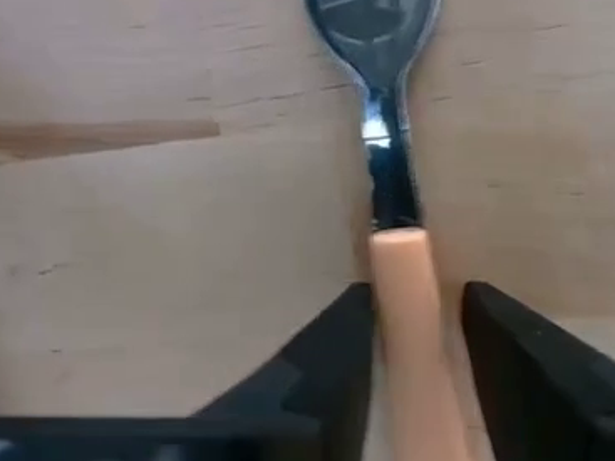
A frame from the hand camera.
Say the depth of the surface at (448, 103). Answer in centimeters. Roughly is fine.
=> 9 cm
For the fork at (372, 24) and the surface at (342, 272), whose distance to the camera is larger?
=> the surface at (342, 272)
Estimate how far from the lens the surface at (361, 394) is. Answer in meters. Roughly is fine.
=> 0.08 m
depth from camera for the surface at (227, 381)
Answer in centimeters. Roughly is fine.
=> 13 cm
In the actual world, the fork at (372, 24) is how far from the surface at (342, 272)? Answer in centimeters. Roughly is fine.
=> 5 cm
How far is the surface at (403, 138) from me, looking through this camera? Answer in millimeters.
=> 97 mm
